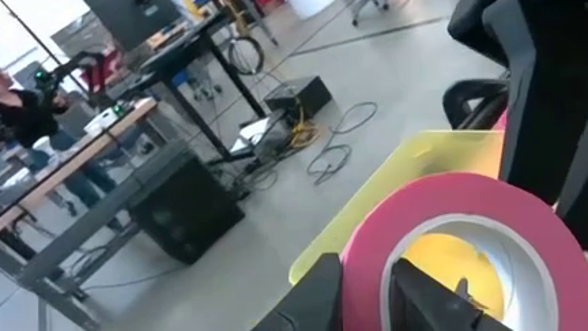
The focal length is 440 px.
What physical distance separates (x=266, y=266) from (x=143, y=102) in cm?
133.8

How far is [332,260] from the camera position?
10.2 centimetres

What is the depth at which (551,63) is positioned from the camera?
0.429 feet

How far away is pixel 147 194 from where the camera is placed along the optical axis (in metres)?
2.810

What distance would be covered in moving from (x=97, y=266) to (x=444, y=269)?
3346 millimetres

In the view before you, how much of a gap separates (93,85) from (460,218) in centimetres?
358.7

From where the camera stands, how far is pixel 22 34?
4.129 meters

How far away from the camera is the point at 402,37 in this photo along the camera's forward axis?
159.91 inches

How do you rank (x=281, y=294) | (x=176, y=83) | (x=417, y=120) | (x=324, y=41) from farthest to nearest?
1. (x=324, y=41)
2. (x=176, y=83)
3. (x=417, y=120)
4. (x=281, y=294)

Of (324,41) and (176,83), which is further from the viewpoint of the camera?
(324,41)

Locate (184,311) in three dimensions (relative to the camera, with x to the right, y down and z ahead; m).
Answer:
(-0.613, 0.821, 2.470)

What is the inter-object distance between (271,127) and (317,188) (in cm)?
119.6

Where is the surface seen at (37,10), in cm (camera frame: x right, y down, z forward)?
(-225.3, -135.8, 414.9)

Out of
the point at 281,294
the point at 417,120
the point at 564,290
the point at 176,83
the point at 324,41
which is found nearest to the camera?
the point at 564,290

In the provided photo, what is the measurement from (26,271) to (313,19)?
4.538 m

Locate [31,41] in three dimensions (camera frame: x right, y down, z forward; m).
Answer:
(-2.328, -1.095, 4.180)

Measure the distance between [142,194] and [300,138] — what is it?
132.7 centimetres

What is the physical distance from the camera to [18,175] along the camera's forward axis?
307.5 centimetres

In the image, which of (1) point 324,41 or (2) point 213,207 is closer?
(2) point 213,207

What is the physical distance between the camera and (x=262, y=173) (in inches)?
137.16

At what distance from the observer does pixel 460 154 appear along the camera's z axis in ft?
1.276

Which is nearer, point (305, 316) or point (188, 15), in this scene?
point (305, 316)

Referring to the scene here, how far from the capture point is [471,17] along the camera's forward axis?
18.7cm
